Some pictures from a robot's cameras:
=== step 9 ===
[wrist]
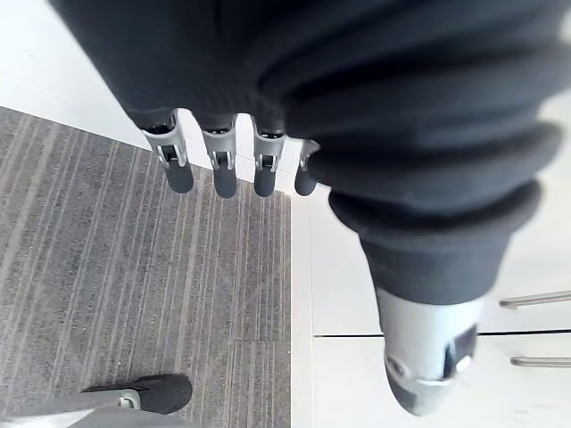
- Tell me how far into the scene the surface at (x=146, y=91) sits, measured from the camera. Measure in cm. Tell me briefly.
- 7.9 cm.
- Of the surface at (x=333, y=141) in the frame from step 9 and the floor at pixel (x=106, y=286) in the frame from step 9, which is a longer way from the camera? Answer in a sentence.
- The floor at pixel (x=106, y=286) in the frame from step 9 is farther.
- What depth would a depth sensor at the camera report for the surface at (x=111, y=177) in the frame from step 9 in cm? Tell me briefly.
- Somewhere near 60.8 cm.
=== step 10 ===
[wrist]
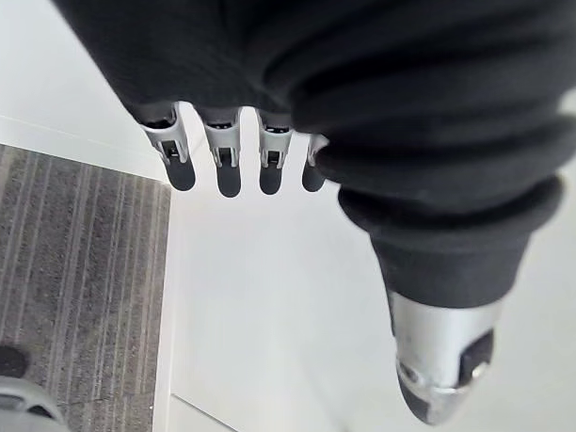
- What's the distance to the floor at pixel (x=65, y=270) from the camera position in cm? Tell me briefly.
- Roughly 52.2 cm.
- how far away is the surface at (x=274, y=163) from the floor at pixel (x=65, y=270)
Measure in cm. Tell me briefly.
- Just about 53.4 cm.
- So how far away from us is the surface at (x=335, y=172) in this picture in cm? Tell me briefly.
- Roughly 6.4 cm from the viewpoint.
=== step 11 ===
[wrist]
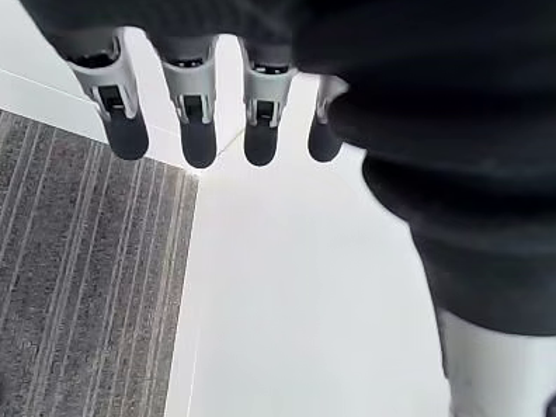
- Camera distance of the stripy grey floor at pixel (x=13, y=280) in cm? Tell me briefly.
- Roughly 55.8 cm from the viewpoint.
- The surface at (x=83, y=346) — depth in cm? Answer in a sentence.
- That's 57.5 cm.
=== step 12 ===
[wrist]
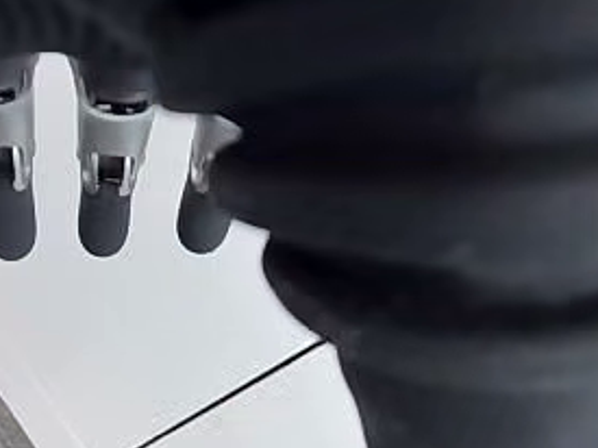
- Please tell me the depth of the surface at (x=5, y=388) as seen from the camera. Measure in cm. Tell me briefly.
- Maybe 59.7 cm.
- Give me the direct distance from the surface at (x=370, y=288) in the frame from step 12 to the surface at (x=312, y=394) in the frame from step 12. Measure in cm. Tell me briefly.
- Best guess: 29.2 cm.
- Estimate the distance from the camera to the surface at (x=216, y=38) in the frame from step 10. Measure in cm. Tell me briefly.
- Roughly 6.2 cm from the viewpoint.
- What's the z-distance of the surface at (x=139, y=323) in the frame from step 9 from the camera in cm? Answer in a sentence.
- The surface at (x=139, y=323) in the frame from step 9 sits about 54.5 cm away.
